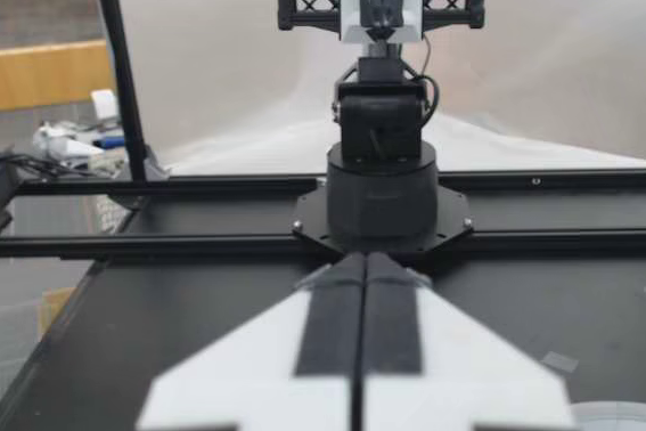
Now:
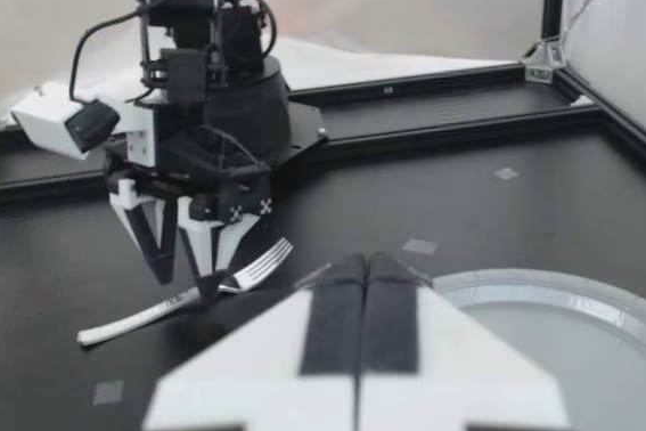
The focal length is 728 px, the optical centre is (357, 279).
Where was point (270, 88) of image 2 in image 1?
[424, 176]
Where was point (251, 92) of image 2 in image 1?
[406, 180]
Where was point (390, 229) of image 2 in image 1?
[529, 337]
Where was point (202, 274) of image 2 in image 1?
hidden
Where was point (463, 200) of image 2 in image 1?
[607, 315]
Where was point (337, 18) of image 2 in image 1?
[491, 101]
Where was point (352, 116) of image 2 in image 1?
[498, 206]
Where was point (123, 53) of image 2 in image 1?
[283, 115]
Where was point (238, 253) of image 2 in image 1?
hidden
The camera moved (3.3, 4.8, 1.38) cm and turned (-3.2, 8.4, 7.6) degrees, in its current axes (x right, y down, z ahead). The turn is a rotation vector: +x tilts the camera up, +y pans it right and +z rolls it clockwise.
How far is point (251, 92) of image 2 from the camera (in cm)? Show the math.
Match in image 1: (406, 180)
Lens distortion: small
With the camera's turn undone = (406, 180) rotated by (3.2, -8.4, -7.6) degrees = (283, 139)
Parallax in y = 139 - 92 = 47 px
Pixels from centre = 139 - 279 = -140 px
Depth = (focal length * move down - pixels from centre * move ahead) / parallax = (728 * 4.8 - (-140) * 1.38) / 47 = (3494.4 - (-193.2)) / 47 = 3687.6 / 47 = 78.5 cm
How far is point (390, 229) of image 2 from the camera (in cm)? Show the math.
Match in image 1: (529, 337)
Lens distortion: small
With the camera's turn undone = (529, 337) rotated by (3.2, -8.4, -7.6) degrees = (423, 280)
Parallax in y = 280 - 229 = 51 px
Pixels from centre = 280 - 279 = 1 px
Depth = (focal length * move down - pixels from centre * move ahead) / parallax = (728 * 4.8 - 1 * 1.38) / 51 = (3494.4 - 1.38) / 51 = 3493.02 / 51 = 68.5 cm
